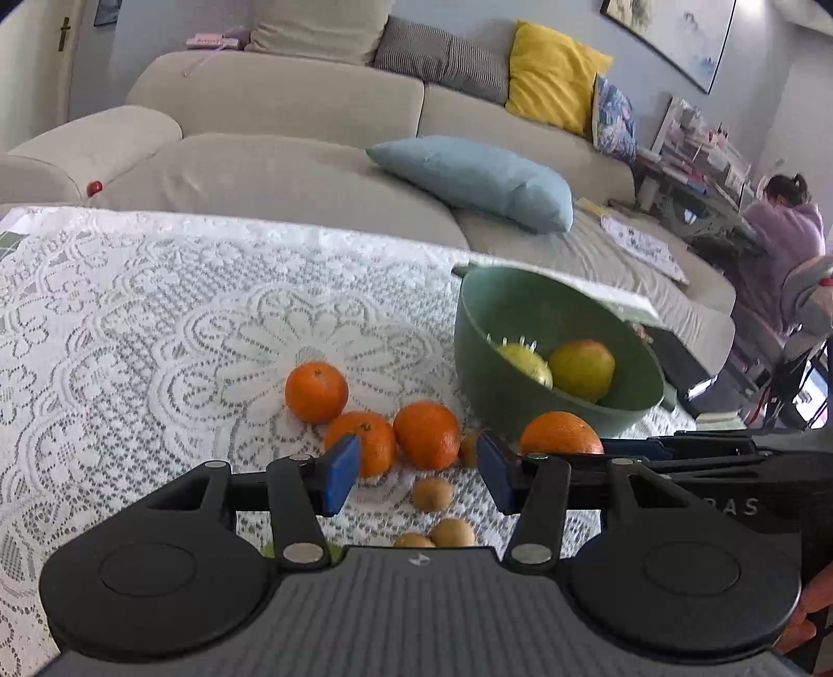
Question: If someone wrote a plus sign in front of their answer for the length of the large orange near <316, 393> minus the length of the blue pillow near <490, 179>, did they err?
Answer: yes

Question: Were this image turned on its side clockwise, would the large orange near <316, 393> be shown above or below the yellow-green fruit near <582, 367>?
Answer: above

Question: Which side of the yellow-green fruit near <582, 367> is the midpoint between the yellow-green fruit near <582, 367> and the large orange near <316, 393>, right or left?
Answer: left

